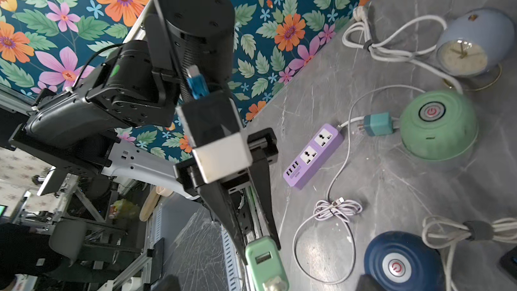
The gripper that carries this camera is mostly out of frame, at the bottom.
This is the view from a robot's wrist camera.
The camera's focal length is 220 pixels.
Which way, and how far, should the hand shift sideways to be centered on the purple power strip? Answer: 132 mm right
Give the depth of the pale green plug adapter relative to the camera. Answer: 178 mm
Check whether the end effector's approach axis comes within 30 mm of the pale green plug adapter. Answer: No
